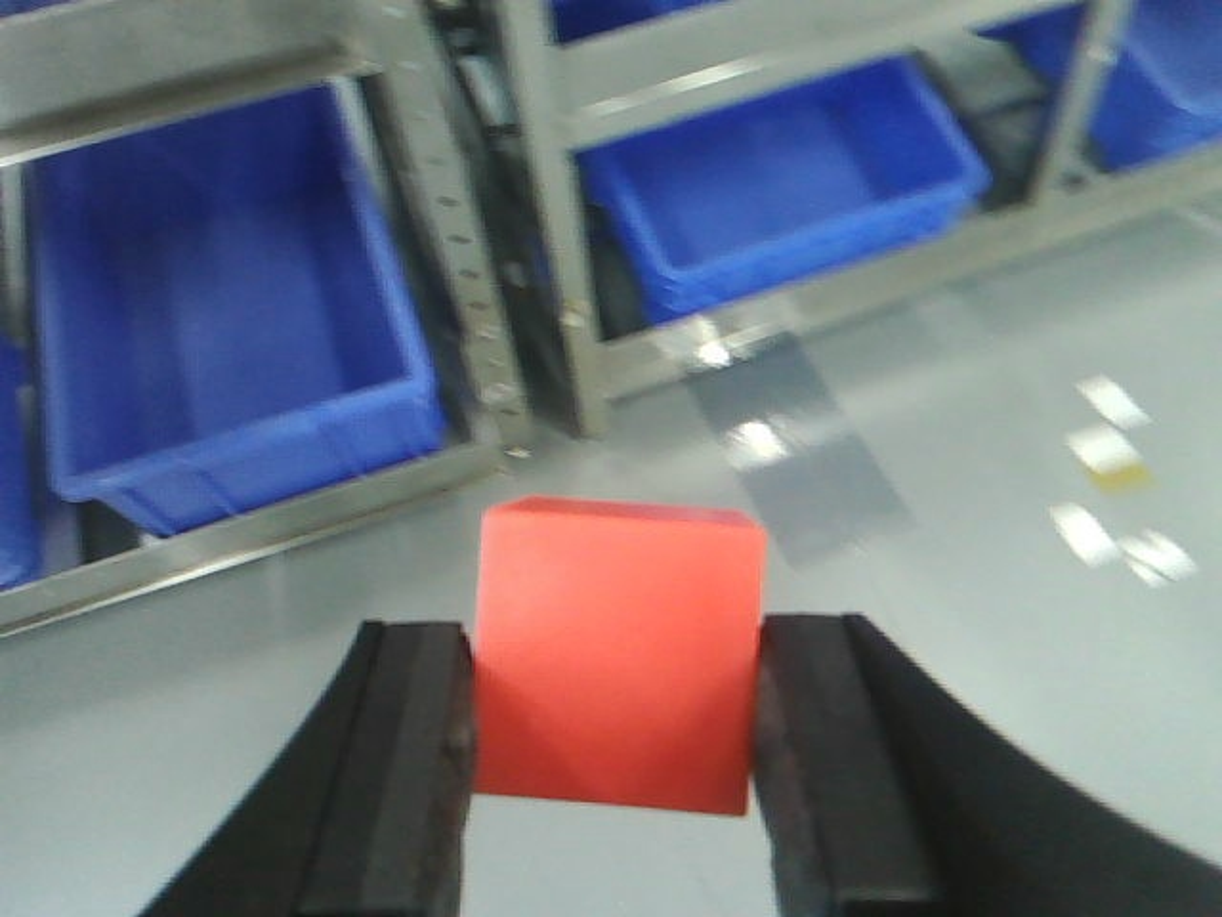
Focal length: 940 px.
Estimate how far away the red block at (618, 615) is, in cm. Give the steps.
True span ≈ 3.6 cm
Opposite edges: (605, 801), (626, 505)
Span in the image = sqrt((626 - 605)^2 + (801 - 505)^2) = 297 px
Depth = focal length * true span / span in the image = 940 * 3.6 / 297 = 11.4 cm
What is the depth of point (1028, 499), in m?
1.01
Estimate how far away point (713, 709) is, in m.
0.11
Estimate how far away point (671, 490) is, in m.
1.20
